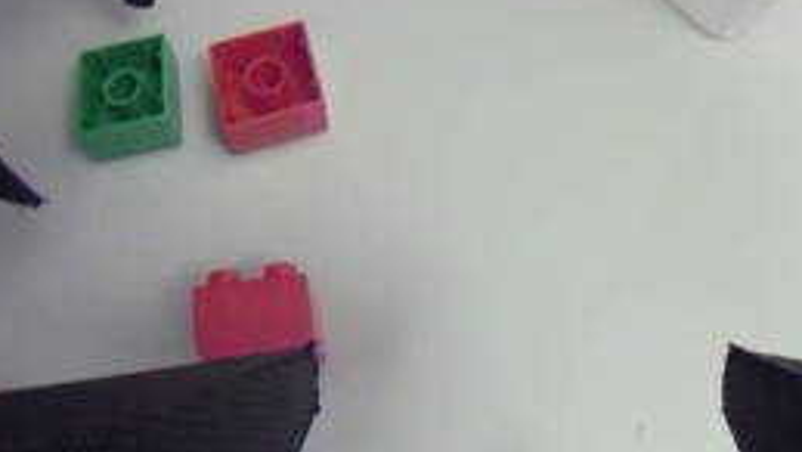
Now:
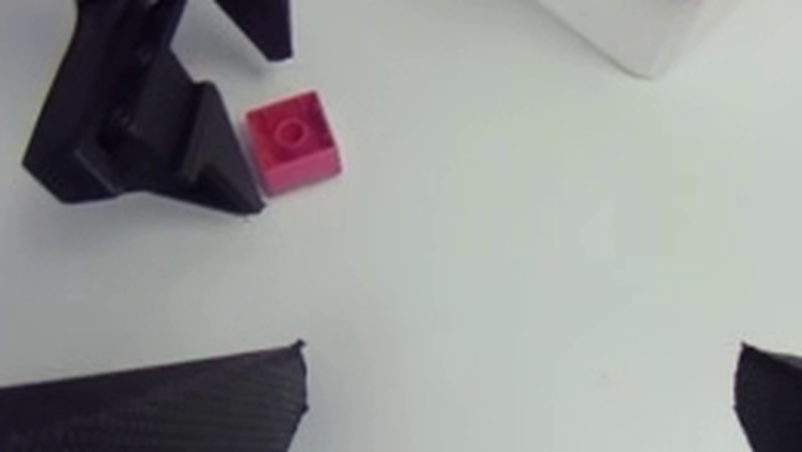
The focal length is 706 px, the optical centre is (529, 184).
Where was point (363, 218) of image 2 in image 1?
[352, 192]
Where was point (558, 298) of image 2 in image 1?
[593, 320]
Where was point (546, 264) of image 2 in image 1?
[581, 274]
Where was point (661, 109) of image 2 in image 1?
[735, 83]
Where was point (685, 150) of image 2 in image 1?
[761, 138]
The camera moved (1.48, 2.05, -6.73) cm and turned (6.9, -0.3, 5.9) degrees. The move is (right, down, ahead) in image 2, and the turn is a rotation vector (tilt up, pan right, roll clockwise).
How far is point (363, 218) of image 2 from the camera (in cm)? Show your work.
Same point in image 1: (352, 192)
Lens distortion: small
Corrected for the turn = (352, 192) rotated by (-6.9, 0.3, -5.9) degrees = (360, 296)
Disparity in y = 296 - 218 = 78 px
Pixels from centre = 296 - 184 = 112 px
Depth = (focal length · move down - pixels from centre · move ahead) / disparity = (706 · 2.05 - 112 · (-6.73)) / 78 = (1447.3 - (-753.76)) / 78 = 2201.06 / 78 = 28.2 cm
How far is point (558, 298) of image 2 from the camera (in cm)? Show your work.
Same point in image 1: (593, 320)
Lens distortion: small
Corrected for the turn = (593, 320) rotated by (-6.9, 0.3, -5.9) degrees = (617, 403)
Disparity in y = 403 - 298 = 105 px
Pixels from centre = 403 - 184 = 219 px
Depth = (focal length · move down - pixels from centre · move ahead) / disparity = (706 · 2.05 - 219 · (-6.73)) / 105 = (1447.3 - (-1473.87)) / 105 = 2921.17 / 105 = 27.8 cm
